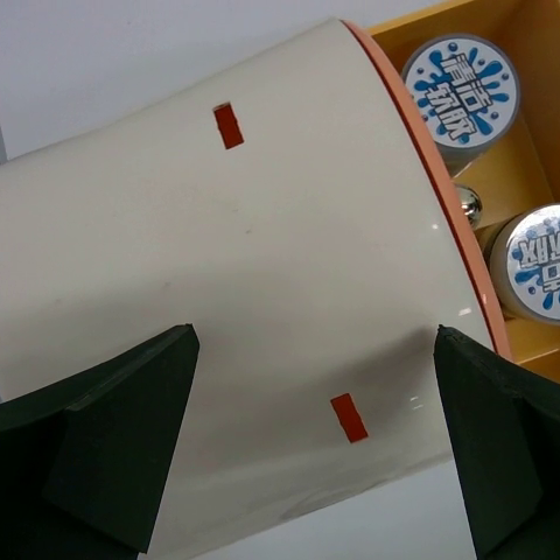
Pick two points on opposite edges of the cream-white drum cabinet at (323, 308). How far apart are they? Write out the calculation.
Actual span ≈ 16.9 cm
Opposite edges: (231, 68), (389, 481)
Span in pixels = √((389 − 231)² + (481 − 68)²) = 442 px
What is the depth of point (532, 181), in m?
0.340
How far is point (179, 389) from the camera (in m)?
0.135
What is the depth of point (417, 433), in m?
0.163
